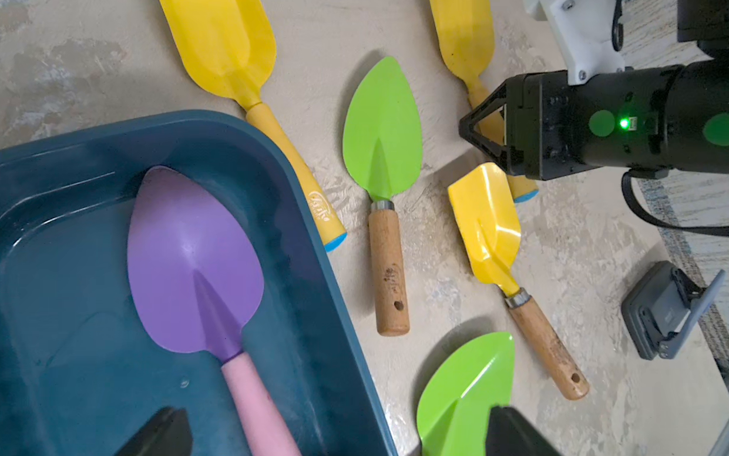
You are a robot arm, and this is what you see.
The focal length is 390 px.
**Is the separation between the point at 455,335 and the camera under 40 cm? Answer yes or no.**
yes

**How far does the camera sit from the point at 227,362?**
around 22.4 cm

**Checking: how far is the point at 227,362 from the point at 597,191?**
around 40.6 cm

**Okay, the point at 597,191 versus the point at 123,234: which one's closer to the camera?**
the point at 123,234

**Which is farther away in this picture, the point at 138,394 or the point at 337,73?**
the point at 337,73

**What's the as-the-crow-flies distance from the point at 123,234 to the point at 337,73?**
around 18.7 cm

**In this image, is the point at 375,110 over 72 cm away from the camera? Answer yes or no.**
no

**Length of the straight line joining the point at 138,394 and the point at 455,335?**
around 22.2 cm

